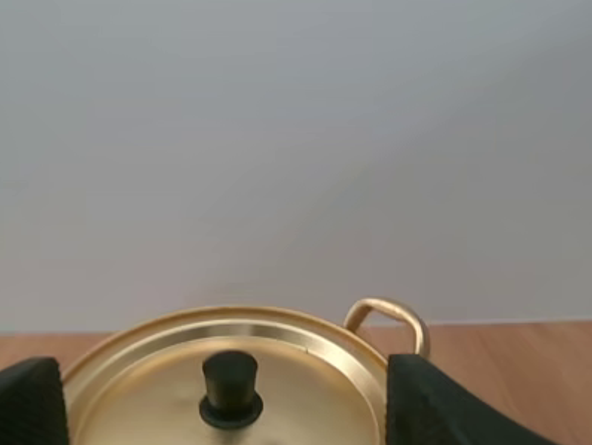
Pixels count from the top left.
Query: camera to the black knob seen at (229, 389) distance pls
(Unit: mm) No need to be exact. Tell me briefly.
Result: 232 mm or so.
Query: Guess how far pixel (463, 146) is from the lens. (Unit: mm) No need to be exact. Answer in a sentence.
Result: I'd estimate 401 mm.
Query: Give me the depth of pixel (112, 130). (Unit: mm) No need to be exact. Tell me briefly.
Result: Around 388 mm.
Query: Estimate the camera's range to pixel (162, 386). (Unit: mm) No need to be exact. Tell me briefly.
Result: About 261 mm from the camera.
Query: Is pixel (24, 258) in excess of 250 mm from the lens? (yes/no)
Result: yes
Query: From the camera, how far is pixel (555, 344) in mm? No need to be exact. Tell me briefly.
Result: About 421 mm.
